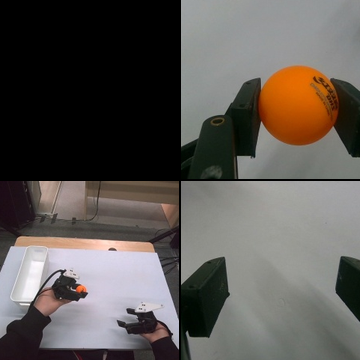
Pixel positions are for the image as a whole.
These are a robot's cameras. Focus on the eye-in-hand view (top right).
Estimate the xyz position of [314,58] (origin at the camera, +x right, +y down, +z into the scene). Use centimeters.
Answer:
(6.1, -4.2, 23.7)

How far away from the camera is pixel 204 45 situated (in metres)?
0.227

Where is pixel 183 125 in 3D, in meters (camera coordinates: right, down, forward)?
(-0.090, 0.038, 0.182)

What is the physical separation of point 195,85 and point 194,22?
9.8 cm

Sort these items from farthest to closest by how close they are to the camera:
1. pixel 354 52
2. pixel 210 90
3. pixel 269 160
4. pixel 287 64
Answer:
pixel 354 52 → pixel 287 64 → pixel 210 90 → pixel 269 160

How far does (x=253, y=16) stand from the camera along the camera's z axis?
25.8cm

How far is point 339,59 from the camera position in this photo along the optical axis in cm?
24.0

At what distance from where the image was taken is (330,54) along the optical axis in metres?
0.242

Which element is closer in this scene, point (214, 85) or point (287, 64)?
point (214, 85)

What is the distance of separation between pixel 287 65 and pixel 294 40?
0.149 ft

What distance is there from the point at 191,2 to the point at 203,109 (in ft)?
0.551

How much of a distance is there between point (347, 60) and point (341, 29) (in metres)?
0.058

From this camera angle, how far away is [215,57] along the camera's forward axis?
0.221 m

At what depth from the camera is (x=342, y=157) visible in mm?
183

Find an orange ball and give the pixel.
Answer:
(298,105)

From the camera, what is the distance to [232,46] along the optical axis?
0.231 meters

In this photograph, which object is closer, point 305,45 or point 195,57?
point 195,57

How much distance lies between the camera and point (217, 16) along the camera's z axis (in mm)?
251
